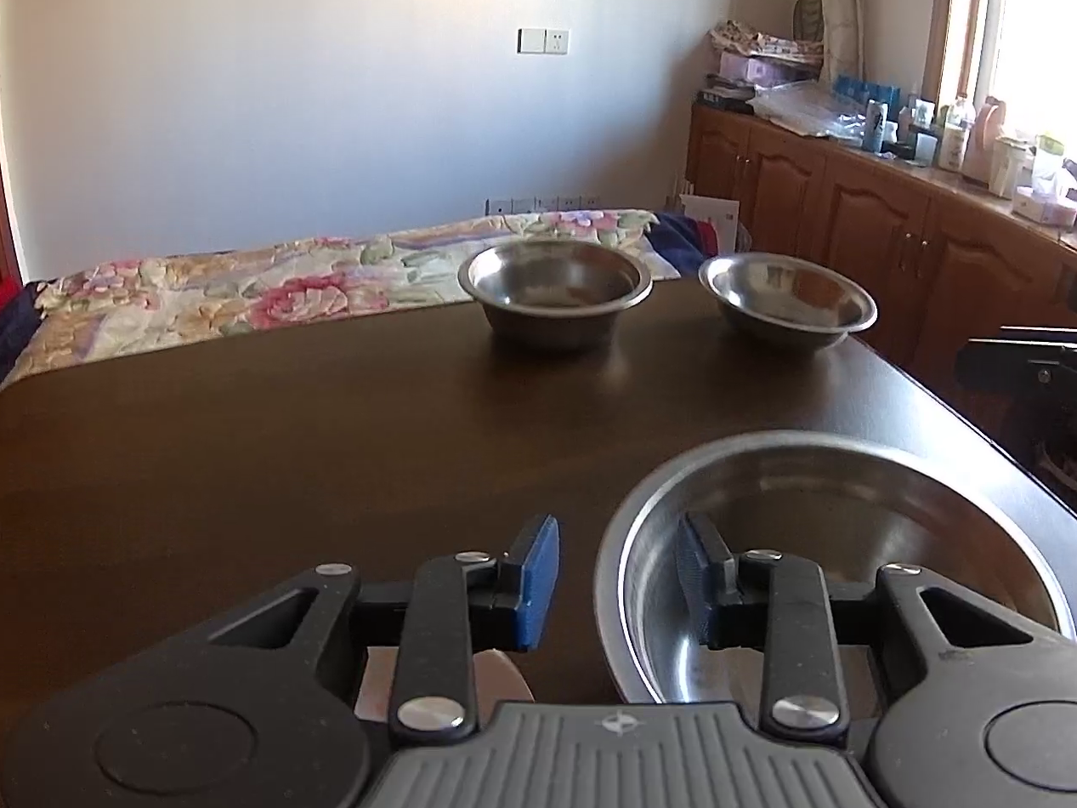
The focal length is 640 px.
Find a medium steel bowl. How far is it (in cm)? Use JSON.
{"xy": [575, 285], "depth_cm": 46.3}
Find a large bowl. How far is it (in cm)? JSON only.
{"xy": [845, 503], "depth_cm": 25.9}
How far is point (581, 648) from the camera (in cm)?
22.7
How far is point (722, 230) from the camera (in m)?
2.086
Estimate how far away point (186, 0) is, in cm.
131.6
